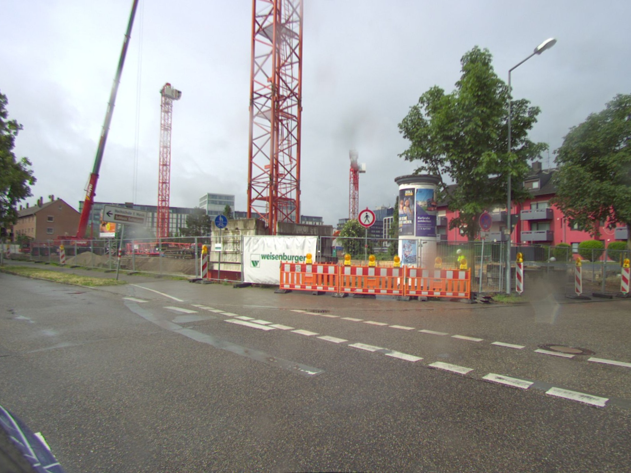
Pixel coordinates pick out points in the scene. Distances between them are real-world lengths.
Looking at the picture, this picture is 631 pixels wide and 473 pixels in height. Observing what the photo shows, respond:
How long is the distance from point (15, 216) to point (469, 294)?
4672cm

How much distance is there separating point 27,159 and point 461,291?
37.1 meters

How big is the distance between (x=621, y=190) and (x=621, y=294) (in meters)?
5.32

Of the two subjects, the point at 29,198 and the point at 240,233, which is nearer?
the point at 240,233

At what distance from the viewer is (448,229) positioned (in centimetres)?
1526

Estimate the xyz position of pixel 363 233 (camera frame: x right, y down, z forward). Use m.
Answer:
(7.34, -0.40, 59.29)

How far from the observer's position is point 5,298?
11.9 meters

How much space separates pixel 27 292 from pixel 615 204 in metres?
25.5

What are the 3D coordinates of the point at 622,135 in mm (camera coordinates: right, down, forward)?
(15718, -5029, 19475)

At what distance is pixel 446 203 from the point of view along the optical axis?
50.9 ft

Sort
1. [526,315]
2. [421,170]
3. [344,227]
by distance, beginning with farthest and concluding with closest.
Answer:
[344,227], [421,170], [526,315]

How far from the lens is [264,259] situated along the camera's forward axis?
14.8 meters

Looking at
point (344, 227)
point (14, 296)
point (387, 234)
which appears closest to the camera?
point (14, 296)

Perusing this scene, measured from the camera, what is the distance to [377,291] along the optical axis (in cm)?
1306

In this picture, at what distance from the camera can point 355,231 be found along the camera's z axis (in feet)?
190

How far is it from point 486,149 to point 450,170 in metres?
3.42

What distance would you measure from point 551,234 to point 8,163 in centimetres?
5861

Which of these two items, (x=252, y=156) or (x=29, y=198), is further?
(x=29, y=198)

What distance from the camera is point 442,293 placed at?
1282 centimetres

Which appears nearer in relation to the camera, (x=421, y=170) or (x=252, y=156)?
(x=421, y=170)

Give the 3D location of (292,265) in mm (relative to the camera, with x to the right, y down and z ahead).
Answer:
(-782, 977, 13834)

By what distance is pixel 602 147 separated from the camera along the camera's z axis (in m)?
20.3

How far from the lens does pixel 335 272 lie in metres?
13.4
